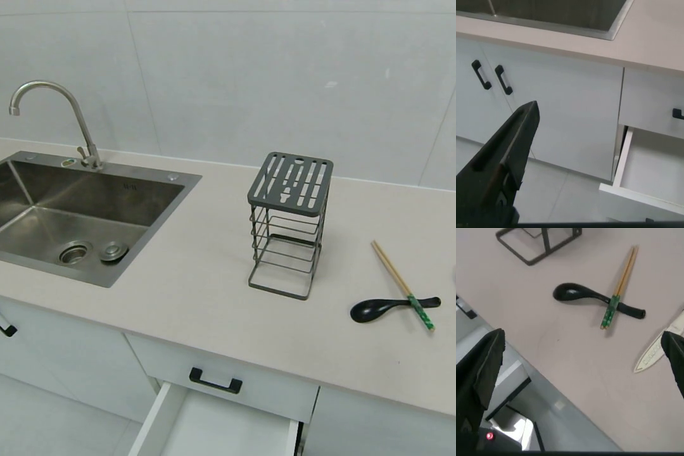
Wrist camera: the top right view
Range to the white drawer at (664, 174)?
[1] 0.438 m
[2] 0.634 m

[2] 0.634 m

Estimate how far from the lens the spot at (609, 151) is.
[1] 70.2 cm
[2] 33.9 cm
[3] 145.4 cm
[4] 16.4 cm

[1] 70.2 cm

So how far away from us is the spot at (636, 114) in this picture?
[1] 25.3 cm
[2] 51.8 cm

[2] 51.8 cm

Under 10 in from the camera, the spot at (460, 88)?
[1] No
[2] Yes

[1] No

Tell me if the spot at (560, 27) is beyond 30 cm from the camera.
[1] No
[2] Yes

[2] Yes

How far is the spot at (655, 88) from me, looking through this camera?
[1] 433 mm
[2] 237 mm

[1] 433 mm

